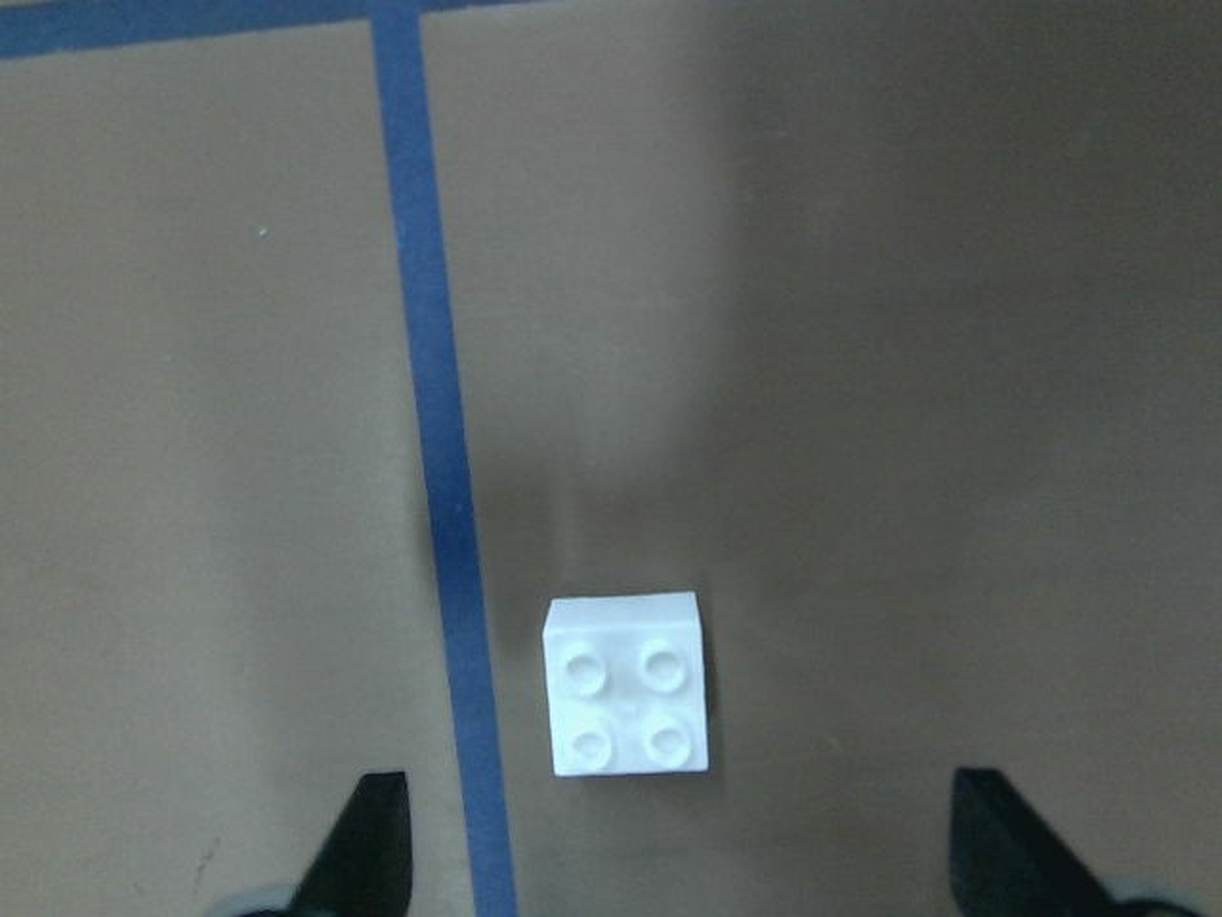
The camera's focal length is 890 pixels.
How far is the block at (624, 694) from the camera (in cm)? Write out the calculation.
Actual size ≈ 3.6 cm
Endpoints: (620, 597), (629, 773)
Apparent size = √((629 - 620)² + (773 - 597)²) = 176 px
Depth = focal length × actual size / apparent size = 890 × 3.6 / 176 = 18.2 cm
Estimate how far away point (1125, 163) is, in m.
0.17
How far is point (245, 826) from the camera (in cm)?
20.8
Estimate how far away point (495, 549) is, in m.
0.19
